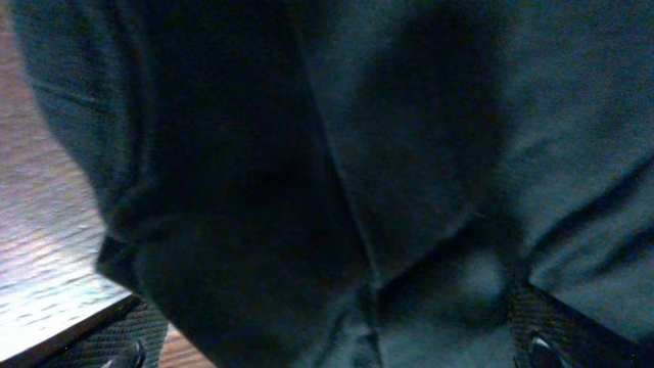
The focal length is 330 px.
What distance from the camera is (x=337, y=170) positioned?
0.075 metres

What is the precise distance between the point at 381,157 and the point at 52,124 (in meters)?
0.071

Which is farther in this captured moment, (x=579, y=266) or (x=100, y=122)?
(x=579, y=266)

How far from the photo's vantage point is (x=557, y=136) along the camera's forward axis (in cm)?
7.7

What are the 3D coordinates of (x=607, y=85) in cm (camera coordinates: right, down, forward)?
(6.3, -2.2, 7.3)

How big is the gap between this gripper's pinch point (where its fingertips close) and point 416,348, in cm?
2.7

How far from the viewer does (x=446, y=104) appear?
0.234 ft

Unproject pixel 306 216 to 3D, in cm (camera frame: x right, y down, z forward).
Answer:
(-0.4, 0.8, 7.5)

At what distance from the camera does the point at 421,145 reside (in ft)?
0.243

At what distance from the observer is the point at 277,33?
6.4 centimetres

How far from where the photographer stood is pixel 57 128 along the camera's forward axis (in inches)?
2.74

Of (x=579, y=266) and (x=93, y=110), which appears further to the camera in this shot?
(x=579, y=266)

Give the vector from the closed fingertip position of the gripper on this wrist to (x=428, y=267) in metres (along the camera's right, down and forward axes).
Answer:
(0.026, -0.014, -0.012)

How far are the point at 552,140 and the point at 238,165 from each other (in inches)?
2.85

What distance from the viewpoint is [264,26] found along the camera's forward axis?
6.3 cm

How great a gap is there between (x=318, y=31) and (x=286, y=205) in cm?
3.7

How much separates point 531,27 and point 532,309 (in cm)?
6.3

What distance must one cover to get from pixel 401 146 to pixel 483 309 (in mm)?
49

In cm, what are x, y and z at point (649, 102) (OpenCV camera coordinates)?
(7.4, -1.8, 7.5)

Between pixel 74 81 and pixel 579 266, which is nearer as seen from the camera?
pixel 74 81

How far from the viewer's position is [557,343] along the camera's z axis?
68 millimetres

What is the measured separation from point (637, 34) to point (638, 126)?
0.068 ft

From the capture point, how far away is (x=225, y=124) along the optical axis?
6.8 centimetres

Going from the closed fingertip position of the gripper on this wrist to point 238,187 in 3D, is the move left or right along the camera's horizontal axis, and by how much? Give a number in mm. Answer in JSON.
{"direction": "left", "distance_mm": 18}
